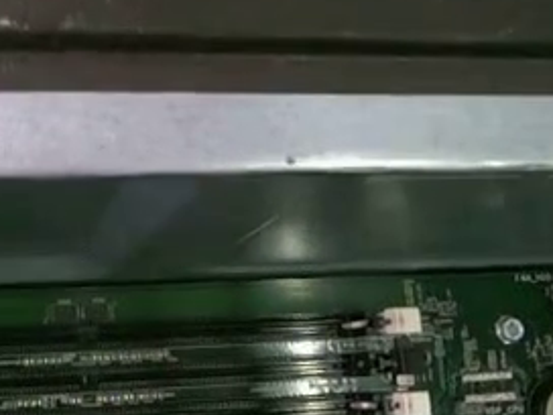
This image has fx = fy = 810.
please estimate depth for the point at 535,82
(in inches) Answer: 2.9 in
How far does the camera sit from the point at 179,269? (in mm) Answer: 184 mm
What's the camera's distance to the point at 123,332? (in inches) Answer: 7.9 in
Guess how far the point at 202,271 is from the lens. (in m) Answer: 0.191 m
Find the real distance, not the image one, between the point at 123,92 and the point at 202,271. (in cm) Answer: 13.3 cm
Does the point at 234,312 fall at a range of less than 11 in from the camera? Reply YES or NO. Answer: YES
